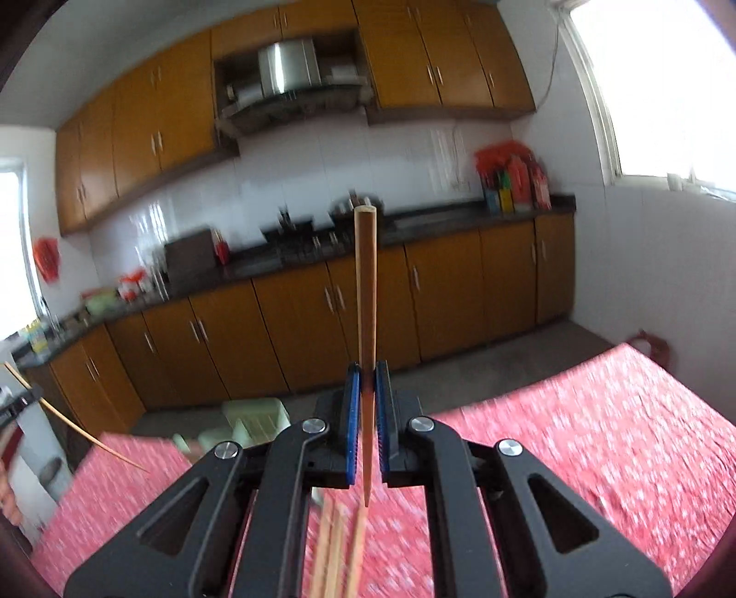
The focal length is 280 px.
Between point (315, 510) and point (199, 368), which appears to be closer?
point (315, 510)

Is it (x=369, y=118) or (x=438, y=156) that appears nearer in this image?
(x=369, y=118)

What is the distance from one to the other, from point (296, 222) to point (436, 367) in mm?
1105

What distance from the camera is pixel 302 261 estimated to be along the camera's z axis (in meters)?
1.289

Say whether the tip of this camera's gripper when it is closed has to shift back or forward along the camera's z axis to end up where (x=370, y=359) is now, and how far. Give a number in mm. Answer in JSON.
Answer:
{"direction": "back", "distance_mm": 21}

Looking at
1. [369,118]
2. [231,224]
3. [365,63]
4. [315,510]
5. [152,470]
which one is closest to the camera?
[315,510]

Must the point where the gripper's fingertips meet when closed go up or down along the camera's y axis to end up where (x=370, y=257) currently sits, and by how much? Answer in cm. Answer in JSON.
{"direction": "up", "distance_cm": 4.9}

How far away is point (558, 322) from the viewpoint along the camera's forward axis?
5.426 ft

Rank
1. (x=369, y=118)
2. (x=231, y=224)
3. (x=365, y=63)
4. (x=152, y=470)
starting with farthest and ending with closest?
(x=231, y=224), (x=369, y=118), (x=365, y=63), (x=152, y=470)

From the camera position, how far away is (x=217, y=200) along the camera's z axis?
5.422 feet

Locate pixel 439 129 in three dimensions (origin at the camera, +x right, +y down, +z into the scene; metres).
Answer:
(0.504, -1.185, 1.683)

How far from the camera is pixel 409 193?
1798 millimetres

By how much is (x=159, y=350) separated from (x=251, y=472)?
1.748 meters

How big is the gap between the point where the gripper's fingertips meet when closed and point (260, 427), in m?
0.226

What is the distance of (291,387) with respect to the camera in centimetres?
149.2

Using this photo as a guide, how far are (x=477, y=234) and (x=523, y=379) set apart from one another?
78.8 centimetres

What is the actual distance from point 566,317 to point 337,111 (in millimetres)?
2087

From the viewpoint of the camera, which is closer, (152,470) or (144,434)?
(152,470)

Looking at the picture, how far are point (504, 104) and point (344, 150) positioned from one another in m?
1.102

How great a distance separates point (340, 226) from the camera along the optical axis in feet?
5.011

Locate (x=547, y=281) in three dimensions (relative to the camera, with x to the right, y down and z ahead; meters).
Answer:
(1.095, -0.108, 1.479)

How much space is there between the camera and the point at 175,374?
1.377 meters

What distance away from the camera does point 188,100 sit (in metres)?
1.098

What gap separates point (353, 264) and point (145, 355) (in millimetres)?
1383

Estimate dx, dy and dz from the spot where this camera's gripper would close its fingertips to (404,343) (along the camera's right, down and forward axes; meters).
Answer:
(0.193, 0.200, 1.366)

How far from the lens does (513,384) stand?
1.252m

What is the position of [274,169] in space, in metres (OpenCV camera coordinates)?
(-0.608, -0.847, 1.648)
